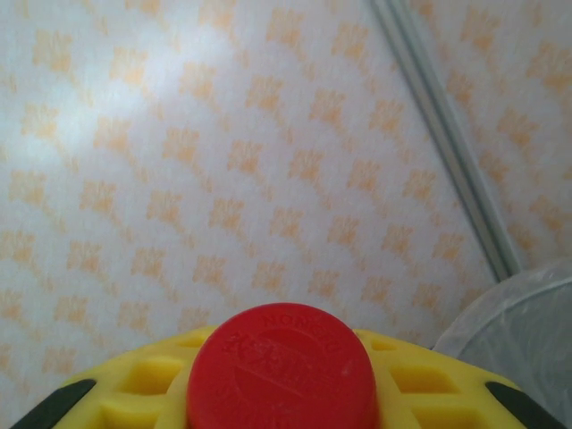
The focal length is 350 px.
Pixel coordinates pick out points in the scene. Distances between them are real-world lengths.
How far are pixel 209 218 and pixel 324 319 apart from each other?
0.48 metres

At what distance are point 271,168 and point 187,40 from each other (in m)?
0.21

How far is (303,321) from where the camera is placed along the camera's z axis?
69 millimetres

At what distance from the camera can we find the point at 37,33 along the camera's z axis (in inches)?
17.78

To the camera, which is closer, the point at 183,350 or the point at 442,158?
the point at 183,350

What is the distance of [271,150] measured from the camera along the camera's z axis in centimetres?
52.3

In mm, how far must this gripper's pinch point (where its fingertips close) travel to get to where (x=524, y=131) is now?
428

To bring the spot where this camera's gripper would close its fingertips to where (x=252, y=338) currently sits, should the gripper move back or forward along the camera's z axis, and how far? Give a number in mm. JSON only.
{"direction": "back", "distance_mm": 27}

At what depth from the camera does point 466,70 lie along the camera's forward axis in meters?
0.43

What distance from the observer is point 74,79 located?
1.536ft

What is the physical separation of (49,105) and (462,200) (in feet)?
2.06

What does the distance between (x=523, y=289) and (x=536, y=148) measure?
21.9 cm

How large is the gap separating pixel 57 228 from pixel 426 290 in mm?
601

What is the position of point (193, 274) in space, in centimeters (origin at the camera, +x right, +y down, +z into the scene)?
(-15.2, 10.0, 55.2)

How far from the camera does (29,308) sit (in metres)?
0.53

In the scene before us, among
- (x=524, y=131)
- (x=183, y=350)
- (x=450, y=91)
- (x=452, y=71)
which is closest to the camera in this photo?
(x=183, y=350)

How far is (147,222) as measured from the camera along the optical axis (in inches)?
20.65

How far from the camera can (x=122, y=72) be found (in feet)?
1.55

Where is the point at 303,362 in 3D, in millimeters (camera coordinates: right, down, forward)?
(2, 27, 62)

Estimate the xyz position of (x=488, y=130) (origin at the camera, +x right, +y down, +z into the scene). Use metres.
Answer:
(0.262, -0.107, 0.456)

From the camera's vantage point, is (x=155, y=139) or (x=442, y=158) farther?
(x=442, y=158)

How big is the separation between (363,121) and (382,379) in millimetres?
502

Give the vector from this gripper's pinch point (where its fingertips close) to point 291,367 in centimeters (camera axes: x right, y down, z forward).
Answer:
(0.0, -0.8, -3.3)

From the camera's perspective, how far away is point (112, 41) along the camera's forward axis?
464mm

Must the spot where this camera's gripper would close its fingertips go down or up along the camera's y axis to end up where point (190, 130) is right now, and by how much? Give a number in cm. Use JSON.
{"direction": "up", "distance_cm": 15.1}

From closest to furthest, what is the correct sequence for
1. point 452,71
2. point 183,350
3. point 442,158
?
point 183,350
point 452,71
point 442,158

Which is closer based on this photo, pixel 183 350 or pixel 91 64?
pixel 183 350
